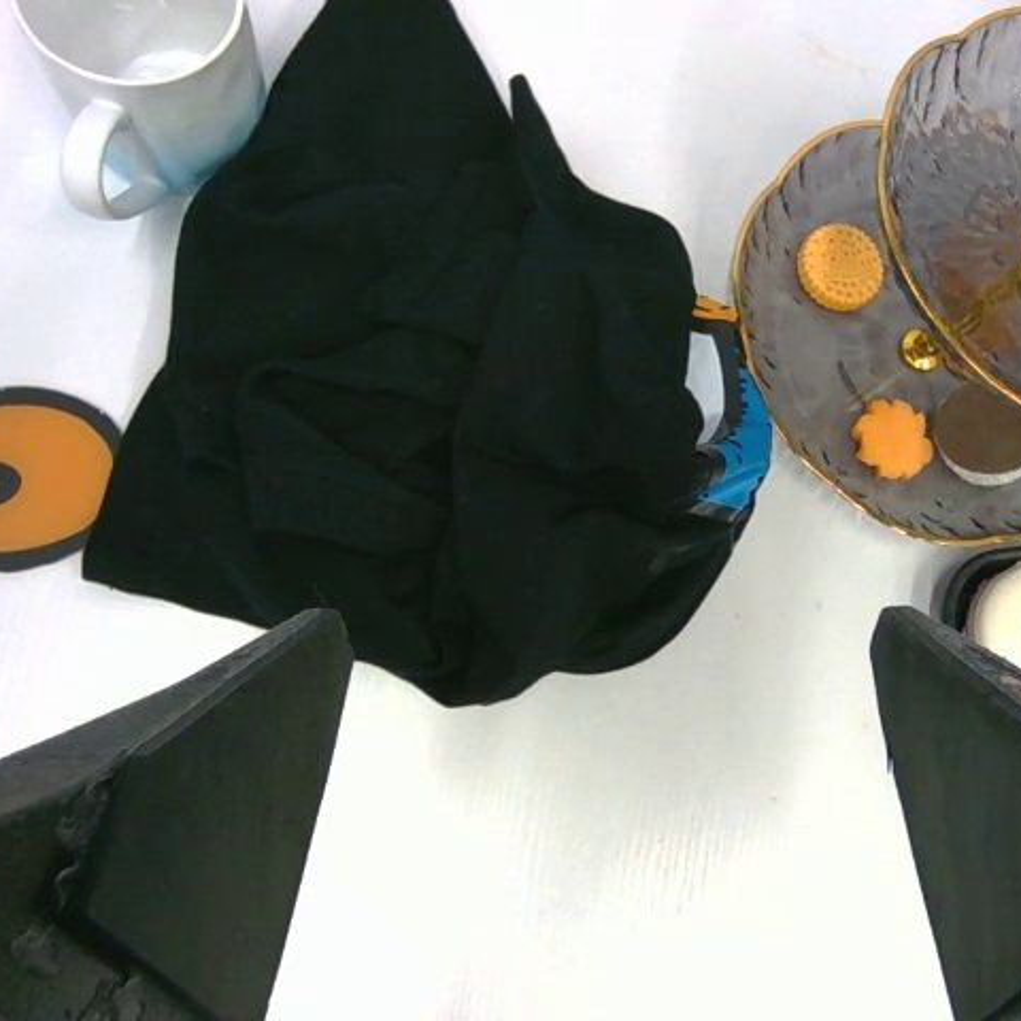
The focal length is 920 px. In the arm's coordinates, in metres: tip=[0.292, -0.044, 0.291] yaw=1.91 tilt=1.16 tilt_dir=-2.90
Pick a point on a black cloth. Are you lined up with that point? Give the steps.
Black cloth: at (430, 362)
Spot straight below the gripper: (485, 719)
Offset right in the picture ≈ -0.032 m
Offset up in the picture ≈ 0.145 m
Picture right, in the arm's axes = (cos(yaw), sin(yaw)) = (cos(1.91), sin(1.91)) = (-0.333, 0.943)
Picture up, in the arm's axes = (-sin(yaw), cos(yaw)) = (-0.943, -0.333)
Move = offset right · picture right + offset up · picture up = -0.032 · (-0.333, 0.943) + 0.145 · (-0.943, -0.333) = (-0.126, -0.078) m
Target = tip + move = (0.292, -0.044) + (-0.126, -0.078) = (0.166, -0.122) m
Length of the move = √((-0.126)² + (-0.078)²) = 0.148 m
Lined up (within 0.02 m)? 0.148 ≥ 0.02, so no
